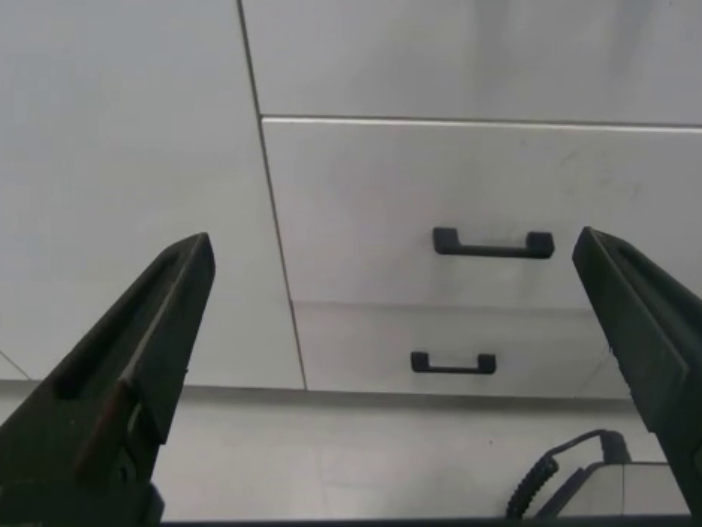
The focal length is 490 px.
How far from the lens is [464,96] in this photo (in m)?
0.315

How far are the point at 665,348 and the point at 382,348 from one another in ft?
1.565

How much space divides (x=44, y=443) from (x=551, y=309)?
0.490 metres

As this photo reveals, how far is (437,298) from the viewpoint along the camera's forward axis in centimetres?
48.3

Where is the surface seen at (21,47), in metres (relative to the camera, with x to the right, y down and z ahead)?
(-0.199, -0.131, 0.297)

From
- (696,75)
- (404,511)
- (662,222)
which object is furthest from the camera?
(404,511)

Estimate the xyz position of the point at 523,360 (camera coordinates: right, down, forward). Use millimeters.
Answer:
(205, 116, 574)

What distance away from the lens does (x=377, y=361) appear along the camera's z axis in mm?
584

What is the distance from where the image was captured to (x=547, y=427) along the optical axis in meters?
0.690

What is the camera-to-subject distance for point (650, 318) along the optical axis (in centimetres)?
9.5

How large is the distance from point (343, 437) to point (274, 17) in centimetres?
56.7

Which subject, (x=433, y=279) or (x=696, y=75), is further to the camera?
(x=433, y=279)

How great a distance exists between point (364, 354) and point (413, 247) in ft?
0.623

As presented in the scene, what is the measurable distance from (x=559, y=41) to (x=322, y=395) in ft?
1.881

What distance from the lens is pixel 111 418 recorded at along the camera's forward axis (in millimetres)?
77

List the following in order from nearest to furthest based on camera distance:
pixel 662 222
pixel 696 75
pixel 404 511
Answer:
1. pixel 696 75
2. pixel 662 222
3. pixel 404 511

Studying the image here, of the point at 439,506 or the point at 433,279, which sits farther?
the point at 439,506

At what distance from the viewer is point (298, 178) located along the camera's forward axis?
0.371 m

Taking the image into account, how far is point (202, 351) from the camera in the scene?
572mm

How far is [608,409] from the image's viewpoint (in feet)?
2.286

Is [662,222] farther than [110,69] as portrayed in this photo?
Yes

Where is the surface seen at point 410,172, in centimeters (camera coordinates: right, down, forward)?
(4.5, -6.7, 36.3)

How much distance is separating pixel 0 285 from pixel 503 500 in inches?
25.45
